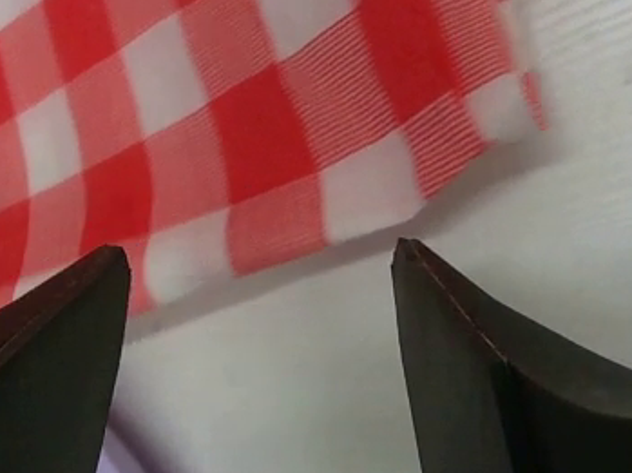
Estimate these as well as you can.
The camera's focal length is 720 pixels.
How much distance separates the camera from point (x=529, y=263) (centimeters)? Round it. 19 cm
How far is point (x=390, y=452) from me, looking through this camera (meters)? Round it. 0.21 m
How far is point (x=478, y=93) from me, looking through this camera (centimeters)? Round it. 17 cm
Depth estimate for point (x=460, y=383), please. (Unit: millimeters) 94 mm
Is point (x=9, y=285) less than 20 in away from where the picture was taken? yes
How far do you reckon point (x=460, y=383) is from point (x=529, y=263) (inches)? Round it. 4 in
